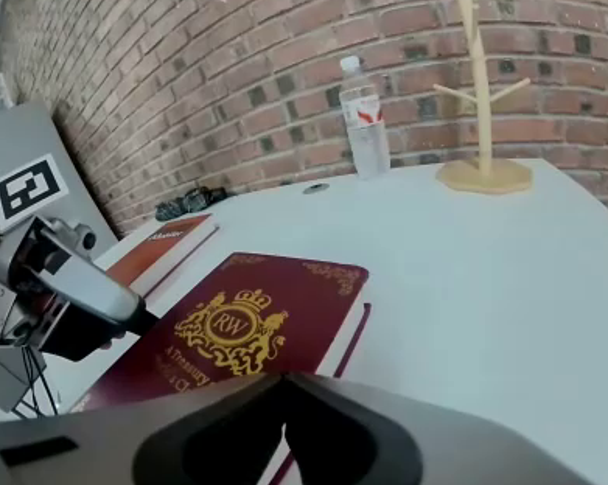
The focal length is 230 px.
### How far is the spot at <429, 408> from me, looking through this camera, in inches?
2.6 in

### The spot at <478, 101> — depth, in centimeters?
28.2 cm

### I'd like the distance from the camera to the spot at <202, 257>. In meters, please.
0.382 m

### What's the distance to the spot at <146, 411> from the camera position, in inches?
2.2 in

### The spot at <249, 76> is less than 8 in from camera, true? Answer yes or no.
no

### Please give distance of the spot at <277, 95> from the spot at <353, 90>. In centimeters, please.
20.3 cm

